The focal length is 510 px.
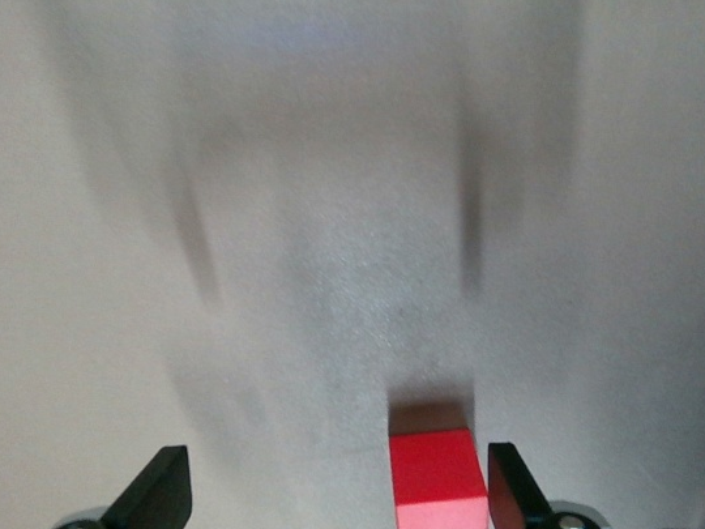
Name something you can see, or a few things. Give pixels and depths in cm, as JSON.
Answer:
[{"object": "red cube", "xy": [439, 511], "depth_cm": 18.1}]

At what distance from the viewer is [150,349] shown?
0.640 ft

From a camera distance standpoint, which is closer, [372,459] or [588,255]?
[588,255]

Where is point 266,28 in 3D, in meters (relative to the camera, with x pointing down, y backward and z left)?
(-0.068, -0.146, 0.024)

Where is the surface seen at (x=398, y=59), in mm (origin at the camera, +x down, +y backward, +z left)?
(-61, -149, -14)

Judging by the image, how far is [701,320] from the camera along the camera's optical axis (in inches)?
7.37

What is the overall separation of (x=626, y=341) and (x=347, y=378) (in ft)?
0.360

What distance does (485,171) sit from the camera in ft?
0.536

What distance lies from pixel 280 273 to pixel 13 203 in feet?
0.295

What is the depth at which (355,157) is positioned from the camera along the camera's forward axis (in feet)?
0.531

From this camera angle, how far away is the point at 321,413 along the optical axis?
0.683ft

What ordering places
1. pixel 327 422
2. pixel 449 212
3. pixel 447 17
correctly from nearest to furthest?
pixel 447 17, pixel 449 212, pixel 327 422

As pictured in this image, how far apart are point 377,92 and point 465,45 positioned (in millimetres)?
29

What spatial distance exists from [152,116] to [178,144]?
1.1 centimetres

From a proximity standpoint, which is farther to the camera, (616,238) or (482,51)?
(616,238)

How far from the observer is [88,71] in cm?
15.2

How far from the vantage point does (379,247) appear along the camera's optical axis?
17.6 centimetres

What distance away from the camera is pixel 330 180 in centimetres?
16.5
